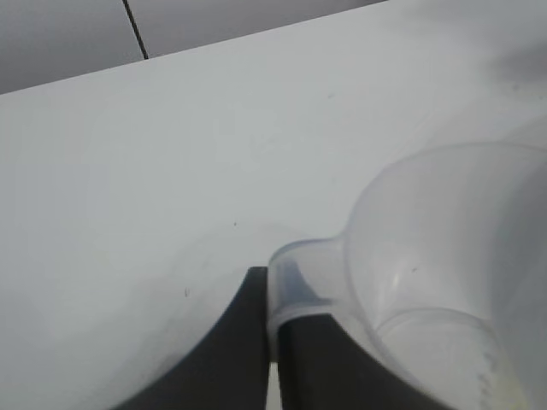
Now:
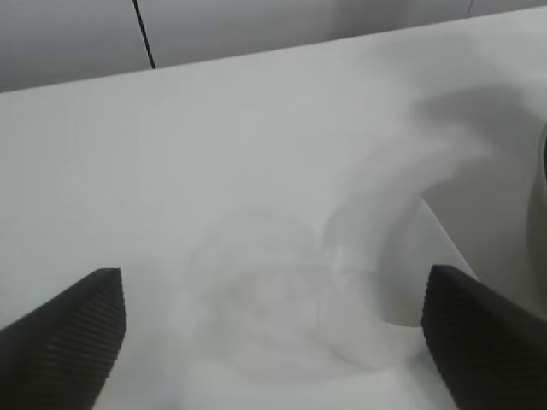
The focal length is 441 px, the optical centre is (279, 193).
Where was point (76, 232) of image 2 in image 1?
[17, 274]
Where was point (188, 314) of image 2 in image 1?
hidden
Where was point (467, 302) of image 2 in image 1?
on the gripper
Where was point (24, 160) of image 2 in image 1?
out of view
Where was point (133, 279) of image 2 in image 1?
[90, 341]
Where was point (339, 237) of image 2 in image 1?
[410, 253]
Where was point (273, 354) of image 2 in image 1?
out of view
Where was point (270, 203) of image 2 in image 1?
[297, 211]
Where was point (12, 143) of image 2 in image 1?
out of view
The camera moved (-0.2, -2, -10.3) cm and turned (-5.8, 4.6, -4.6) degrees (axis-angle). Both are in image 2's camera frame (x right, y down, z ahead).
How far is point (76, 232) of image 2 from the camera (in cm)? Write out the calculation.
Match in image 1: (17, 274)
Lens distortion: small
Corrected for the turn = (17, 274) rotated by (5.8, -4.6, 4.6) degrees = (-34, 208)
Parallax in x = -34 - 76 = -110 px
Pixels from centre = -34 - 279 = -313 px
Depth = (focal length · move right - pixels from centre · move ahead) / parallax = (441 · (-0.2) - (-313) · (-10.3)) / (-110) = (-88.2 - 3223.9) / (-110) = -3312.1 / (-110) = 30.1 cm
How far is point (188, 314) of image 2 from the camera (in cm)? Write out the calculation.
Match in image 1: hidden, so can't triangulate
Depth by eye ≈ 26.2 cm
